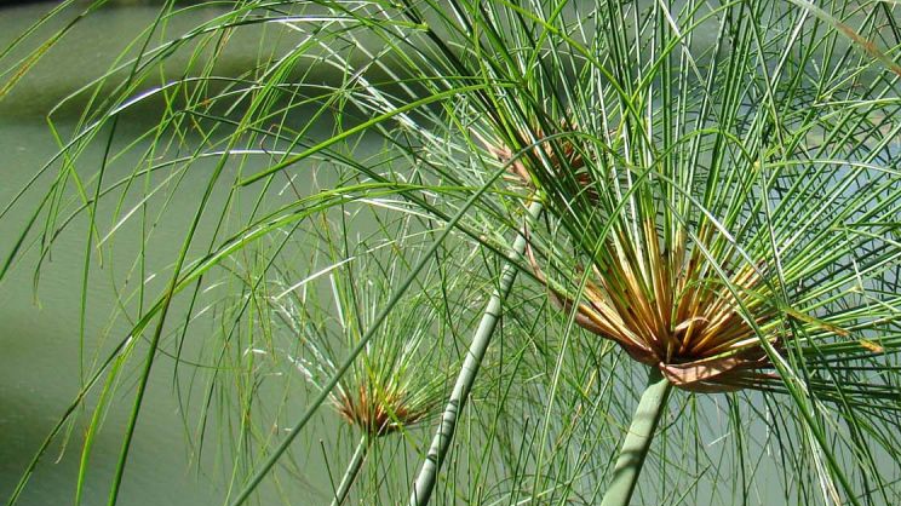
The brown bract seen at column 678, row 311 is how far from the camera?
96.9 centimeters.
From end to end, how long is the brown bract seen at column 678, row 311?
12.7 centimeters, roughly.
